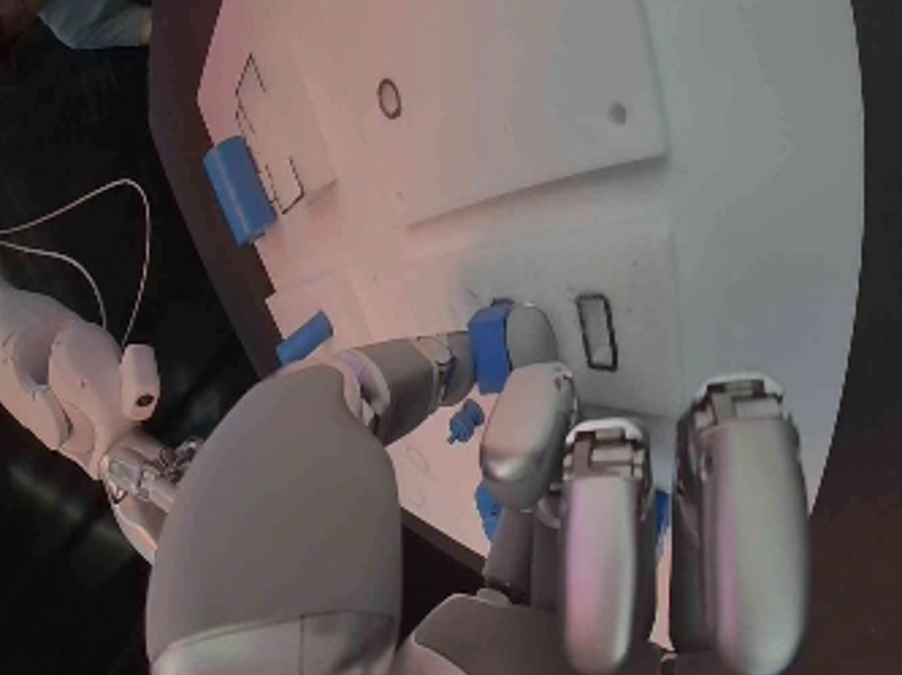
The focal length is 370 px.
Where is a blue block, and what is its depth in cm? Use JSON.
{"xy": [237, 182], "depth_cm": 21.2}
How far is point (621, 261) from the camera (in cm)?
10.2
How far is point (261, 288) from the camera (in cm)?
36.8
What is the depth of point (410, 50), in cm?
10.5
